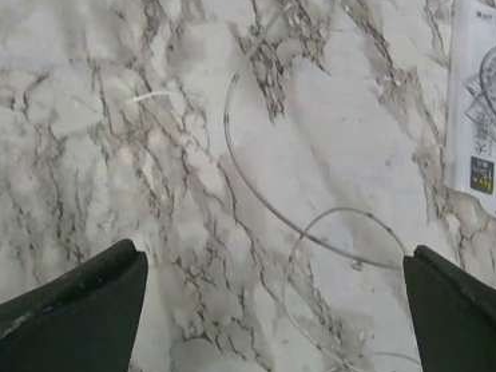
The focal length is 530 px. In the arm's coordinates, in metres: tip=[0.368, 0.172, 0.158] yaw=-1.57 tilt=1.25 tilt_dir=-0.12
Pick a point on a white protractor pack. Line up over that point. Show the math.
White protractor pack: pixel (495, 159)
Going straight down, the gripper lands at: (191, 321)
Error right in the picture: about 0.209 m
Error up in the picture: about 0.119 m
Picture right, in the arm's axes = (cos(yaw), sin(yaw)) = (cos(-1.57), sin(-1.57)) = (0.001, -1.000)
Picture up, in the arm's axes = (-sin(yaw), cos(yaw)) = (1.000, 0.001)
Move = error right * picture right + error up * picture up = 0.209 * (0.001, -1.000) + 0.119 * (1.000, 0.001) = (0.119, -0.209) m
New position = tip + move = (0.368, 0.172) + (0.119, -0.209) = (0.487, -0.037) m
Distance to move = sqrt(0.119^2 + (-0.209)^2) = 0.241 m
Lined up before the move (within 0.02 m)? 0.241 >= 0.02, so no
